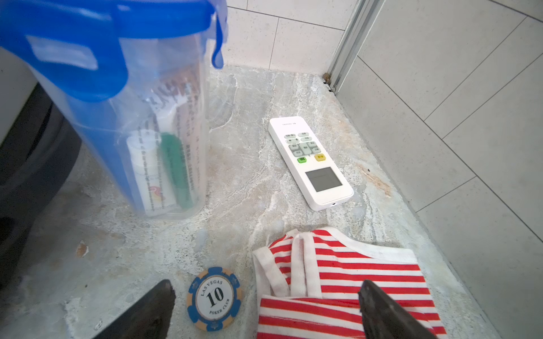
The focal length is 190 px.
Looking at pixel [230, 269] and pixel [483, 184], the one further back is pixel [483, 184].
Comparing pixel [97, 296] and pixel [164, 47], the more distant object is pixel [97, 296].
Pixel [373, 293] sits 8.1 cm from the camera.
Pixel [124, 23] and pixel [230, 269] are 15.4 cm apart.
